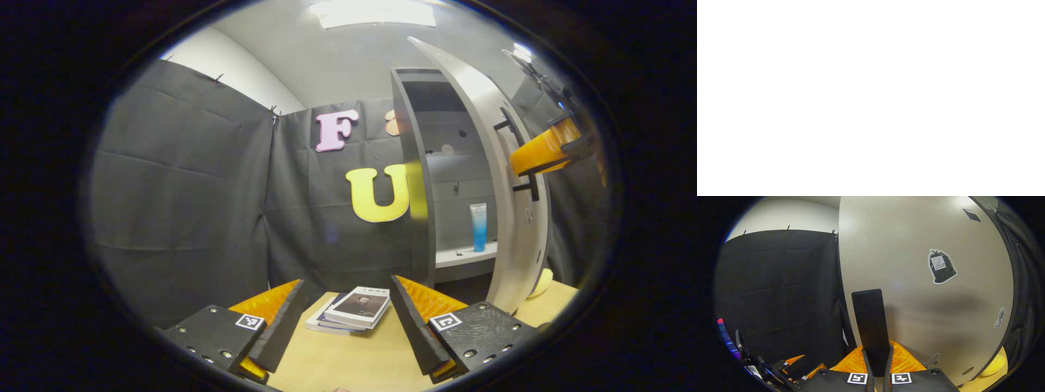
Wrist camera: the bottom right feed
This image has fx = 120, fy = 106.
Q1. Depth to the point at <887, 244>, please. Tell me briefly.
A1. Measured from the camera, the point at <887, 244> is 14.2cm away.

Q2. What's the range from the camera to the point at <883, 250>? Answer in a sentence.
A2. The estimated depth of the point at <883, 250> from the camera is 14.5cm.

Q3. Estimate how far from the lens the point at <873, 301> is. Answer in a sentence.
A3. The distance from the camera to the point at <873, 301> is 11.4cm.

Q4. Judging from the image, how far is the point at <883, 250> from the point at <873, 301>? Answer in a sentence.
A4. Measured point to point, the point at <883, 250> and the point at <873, 301> are 8.5cm apart.

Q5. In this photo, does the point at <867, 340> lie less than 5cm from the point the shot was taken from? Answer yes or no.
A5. no

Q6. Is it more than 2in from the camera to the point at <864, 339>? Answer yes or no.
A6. yes

